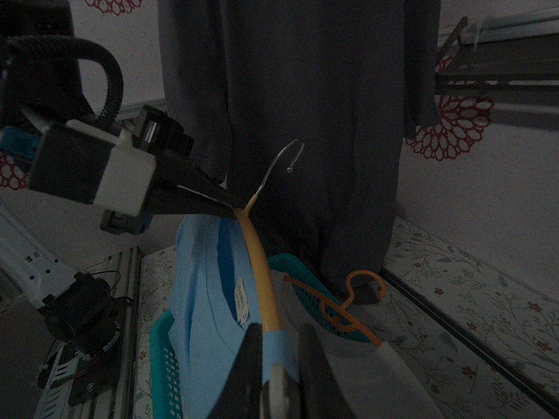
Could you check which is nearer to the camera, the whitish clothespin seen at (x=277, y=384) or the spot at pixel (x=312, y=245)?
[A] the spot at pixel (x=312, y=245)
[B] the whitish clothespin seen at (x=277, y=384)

B

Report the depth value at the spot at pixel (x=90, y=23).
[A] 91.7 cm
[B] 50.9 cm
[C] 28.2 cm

B

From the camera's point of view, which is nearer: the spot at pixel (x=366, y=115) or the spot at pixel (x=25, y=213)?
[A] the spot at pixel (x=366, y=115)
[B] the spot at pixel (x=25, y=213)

A

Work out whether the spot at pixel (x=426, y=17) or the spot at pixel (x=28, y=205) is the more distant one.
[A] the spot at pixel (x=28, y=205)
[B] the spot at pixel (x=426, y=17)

A

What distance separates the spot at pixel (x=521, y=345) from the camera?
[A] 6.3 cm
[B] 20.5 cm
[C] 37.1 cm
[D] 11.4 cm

C

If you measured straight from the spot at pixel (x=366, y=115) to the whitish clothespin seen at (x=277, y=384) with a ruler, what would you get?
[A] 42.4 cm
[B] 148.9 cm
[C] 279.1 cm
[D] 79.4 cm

A

